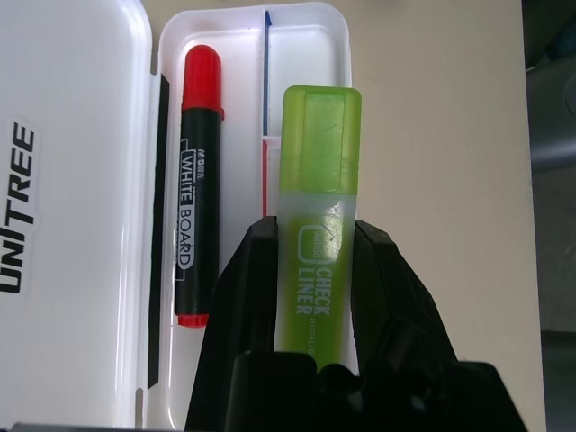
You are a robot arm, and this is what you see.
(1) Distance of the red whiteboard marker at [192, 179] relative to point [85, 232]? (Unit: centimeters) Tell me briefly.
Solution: Best guess: 4.6cm.
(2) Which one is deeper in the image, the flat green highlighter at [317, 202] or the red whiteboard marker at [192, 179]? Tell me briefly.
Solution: It would be the red whiteboard marker.
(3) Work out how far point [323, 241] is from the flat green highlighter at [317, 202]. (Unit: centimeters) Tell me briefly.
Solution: approx 1.2cm
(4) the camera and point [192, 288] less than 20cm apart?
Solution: Yes
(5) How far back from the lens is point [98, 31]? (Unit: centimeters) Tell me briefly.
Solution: I'd estimate 14.3cm.
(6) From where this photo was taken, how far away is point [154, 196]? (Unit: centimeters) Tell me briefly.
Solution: Close to 15.7cm.
